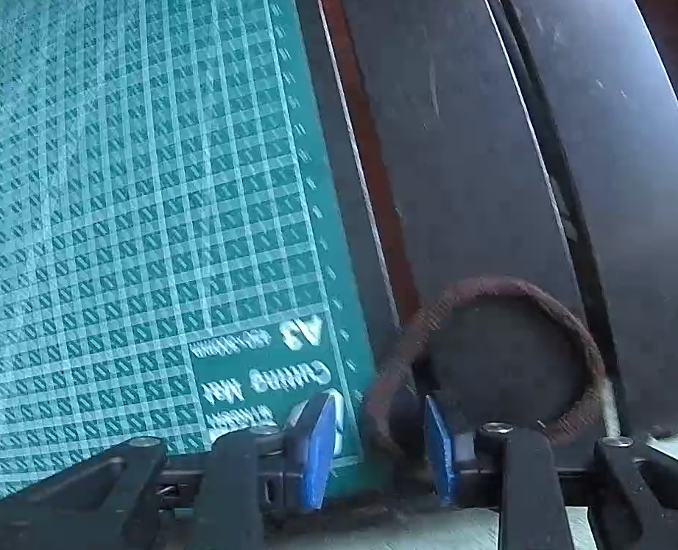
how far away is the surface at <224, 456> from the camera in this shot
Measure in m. I'd say 0.089 metres.
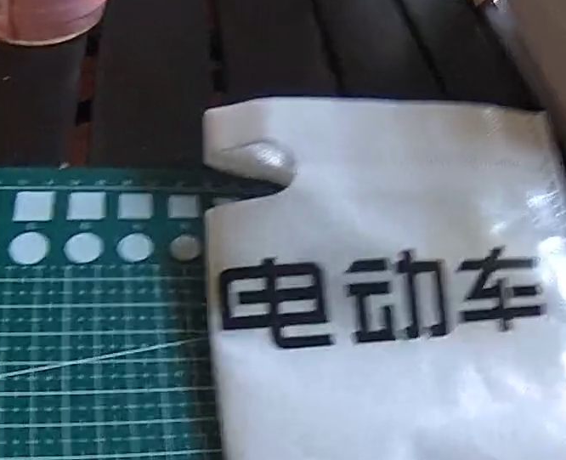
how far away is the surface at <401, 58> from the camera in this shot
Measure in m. I'd say 0.321 metres.
